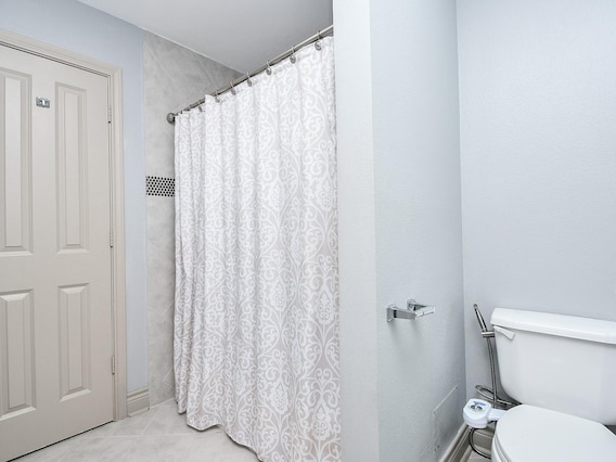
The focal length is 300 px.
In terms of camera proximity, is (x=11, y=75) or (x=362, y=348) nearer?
(x=362, y=348)

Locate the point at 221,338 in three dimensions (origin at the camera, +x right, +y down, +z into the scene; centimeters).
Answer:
(-49, 61, 174)

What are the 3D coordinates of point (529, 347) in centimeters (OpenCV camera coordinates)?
(92, 48, 121)

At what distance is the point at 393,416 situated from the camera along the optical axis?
3.29 ft

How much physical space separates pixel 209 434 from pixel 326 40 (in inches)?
82.0

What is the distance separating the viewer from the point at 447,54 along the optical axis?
1442 millimetres

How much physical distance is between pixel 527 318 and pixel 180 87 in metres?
2.50

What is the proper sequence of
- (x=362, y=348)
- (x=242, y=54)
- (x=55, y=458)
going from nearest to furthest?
(x=362, y=348) < (x=55, y=458) < (x=242, y=54)

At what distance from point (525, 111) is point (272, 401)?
1791 millimetres

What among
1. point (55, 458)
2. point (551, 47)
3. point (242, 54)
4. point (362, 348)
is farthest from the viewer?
point (242, 54)

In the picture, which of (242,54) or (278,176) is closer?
(278,176)

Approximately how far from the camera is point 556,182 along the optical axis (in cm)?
127

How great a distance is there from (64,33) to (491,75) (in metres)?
2.30

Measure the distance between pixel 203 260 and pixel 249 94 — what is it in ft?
3.26

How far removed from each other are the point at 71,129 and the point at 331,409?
2001 mm

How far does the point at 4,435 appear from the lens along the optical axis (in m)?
1.54

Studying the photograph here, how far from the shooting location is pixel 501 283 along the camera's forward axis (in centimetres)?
142

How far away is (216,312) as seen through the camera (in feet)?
5.78

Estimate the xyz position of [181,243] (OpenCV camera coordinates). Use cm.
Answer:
(-83, 8, 202)

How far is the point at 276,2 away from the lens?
5.83ft

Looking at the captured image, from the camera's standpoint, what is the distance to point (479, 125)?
1482 mm

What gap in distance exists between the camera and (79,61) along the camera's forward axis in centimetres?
178

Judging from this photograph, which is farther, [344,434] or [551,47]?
[551,47]
